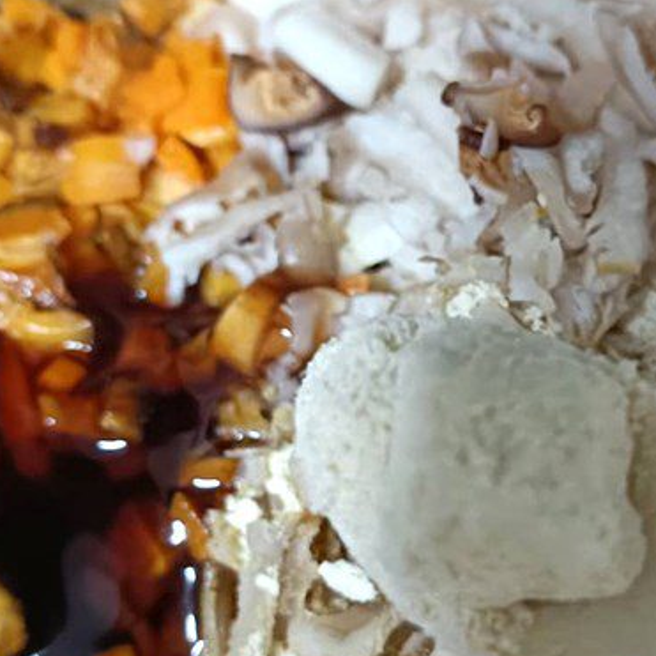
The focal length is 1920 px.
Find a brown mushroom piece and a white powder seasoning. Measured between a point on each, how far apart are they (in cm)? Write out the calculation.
Brown mushroom piece: at (276, 96), depth ≈ 26.4 cm
White powder seasoning: at (471, 464), depth ≈ 19.0 cm
Difference in the image plane ≈ 5.4 cm
Depth difference = 26.4 − 19.0 = 7.4 cm
Straight-line distance = √(difference in the image plane² + depth difference²) = √(5.4² + 7.4²) = 9.2 cm
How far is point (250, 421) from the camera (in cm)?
25.5
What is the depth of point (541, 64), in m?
0.243
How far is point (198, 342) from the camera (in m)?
0.260
